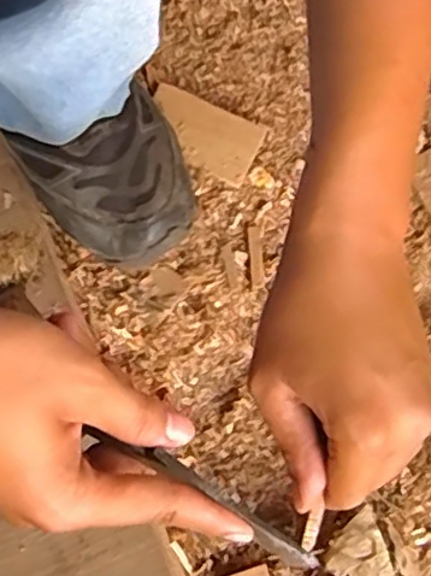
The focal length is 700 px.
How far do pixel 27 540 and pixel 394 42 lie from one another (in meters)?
0.349

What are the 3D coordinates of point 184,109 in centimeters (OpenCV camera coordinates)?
(-2.3, -14.3, 57.5)

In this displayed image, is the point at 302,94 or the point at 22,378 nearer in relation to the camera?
the point at 22,378

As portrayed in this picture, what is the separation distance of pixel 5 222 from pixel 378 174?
1.013ft

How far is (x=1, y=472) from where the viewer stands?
0.253 m

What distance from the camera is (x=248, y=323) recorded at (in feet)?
1.730

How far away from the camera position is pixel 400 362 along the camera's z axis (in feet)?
0.920

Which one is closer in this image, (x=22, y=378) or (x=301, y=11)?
(x=22, y=378)

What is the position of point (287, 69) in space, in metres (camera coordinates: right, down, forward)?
(0.061, -0.182, 0.591)

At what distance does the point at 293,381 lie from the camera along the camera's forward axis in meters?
0.291

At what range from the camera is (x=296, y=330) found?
0.293 metres

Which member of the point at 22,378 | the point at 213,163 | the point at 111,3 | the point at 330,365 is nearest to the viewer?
the point at 111,3

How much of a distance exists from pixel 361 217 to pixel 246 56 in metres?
0.350

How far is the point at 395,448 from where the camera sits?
0.930 feet

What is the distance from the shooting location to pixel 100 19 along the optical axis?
0.765ft

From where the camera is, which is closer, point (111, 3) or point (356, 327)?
point (111, 3)

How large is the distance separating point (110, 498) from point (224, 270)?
285 mm

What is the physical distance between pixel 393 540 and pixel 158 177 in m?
0.295

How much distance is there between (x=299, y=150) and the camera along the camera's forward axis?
57.1cm

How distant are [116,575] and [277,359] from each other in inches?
8.07

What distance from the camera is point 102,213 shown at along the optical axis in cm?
50.5

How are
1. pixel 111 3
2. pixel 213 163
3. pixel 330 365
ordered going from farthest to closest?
pixel 213 163 > pixel 330 365 > pixel 111 3

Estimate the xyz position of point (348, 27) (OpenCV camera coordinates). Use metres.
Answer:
(0.056, -0.108, 0.291)
